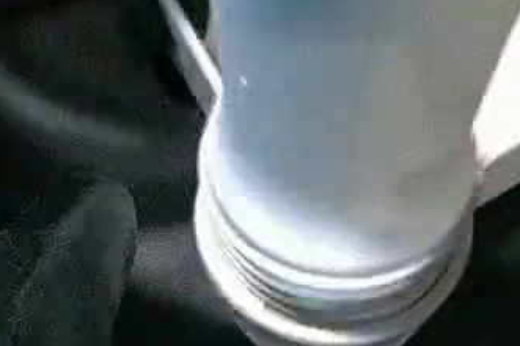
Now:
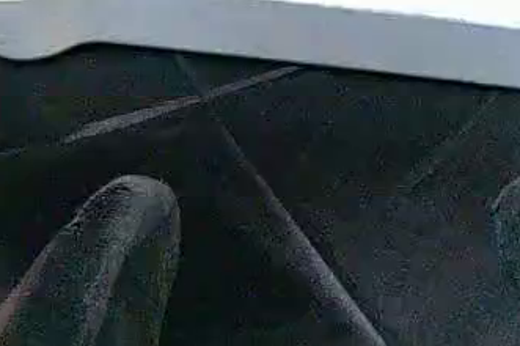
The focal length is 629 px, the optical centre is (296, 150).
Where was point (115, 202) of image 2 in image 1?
on the gripper
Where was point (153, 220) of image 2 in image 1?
on the gripper
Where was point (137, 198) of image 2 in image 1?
on the gripper
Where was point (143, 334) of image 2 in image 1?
on the gripper
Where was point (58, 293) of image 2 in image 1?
on the gripper
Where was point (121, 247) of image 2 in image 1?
on the gripper
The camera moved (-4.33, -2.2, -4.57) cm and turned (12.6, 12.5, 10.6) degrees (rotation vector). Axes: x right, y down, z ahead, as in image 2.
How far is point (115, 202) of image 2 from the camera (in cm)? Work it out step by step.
Match in image 1: it moves with the camera, so can't triangulate
Depth ≈ 8.7 cm
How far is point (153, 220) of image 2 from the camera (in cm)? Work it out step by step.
Match in image 1: it moves with the camera, so can't triangulate
Depth ≈ 8.7 cm
